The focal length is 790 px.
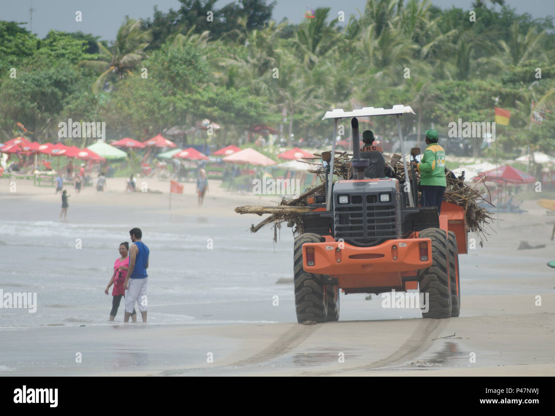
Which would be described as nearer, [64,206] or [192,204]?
[64,206]

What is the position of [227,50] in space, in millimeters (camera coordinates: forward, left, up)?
(73805, 4614, 14677)

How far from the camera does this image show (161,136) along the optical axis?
61.1 meters

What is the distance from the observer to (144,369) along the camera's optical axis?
25.6 ft

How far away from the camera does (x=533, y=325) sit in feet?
35.2

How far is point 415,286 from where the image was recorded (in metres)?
11.1

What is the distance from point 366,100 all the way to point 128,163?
19290mm

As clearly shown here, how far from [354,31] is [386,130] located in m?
18.2

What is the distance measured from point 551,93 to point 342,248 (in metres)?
41.9

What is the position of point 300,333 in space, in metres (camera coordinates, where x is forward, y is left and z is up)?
(10.48, -0.30, -1.65)

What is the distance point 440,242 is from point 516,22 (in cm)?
7287

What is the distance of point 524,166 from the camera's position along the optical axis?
57.0 meters

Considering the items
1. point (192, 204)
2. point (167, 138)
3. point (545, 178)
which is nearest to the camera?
point (192, 204)

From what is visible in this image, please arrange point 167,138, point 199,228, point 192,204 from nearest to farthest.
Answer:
point 199,228 < point 192,204 < point 167,138

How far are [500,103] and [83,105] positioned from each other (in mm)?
32015

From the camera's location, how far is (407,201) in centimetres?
1044

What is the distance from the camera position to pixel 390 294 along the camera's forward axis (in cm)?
1743

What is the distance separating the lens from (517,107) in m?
58.9

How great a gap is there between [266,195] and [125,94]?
1897 centimetres

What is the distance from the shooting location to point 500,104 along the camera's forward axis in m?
60.4

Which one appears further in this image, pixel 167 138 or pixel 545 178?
pixel 167 138
